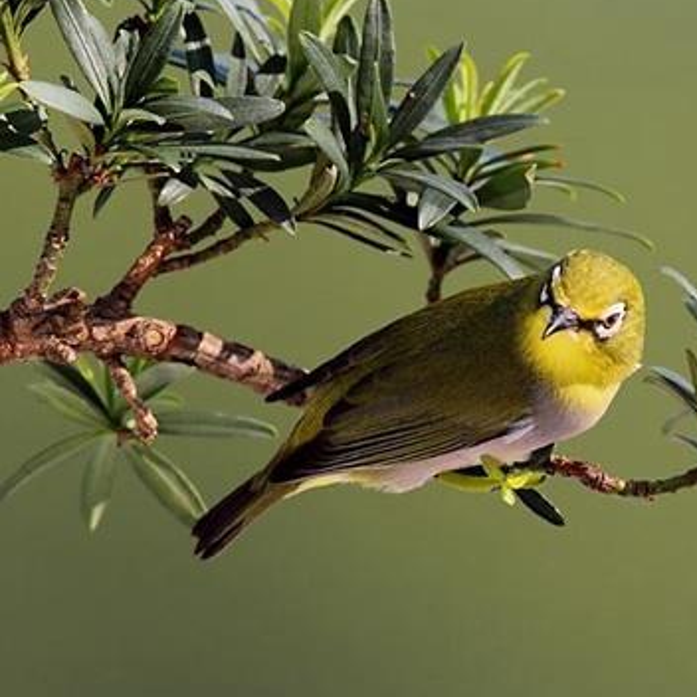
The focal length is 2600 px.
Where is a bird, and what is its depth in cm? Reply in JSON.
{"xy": [454, 389], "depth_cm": 53.9}
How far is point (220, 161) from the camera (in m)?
0.538
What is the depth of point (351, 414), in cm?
54.5
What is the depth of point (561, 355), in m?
0.534
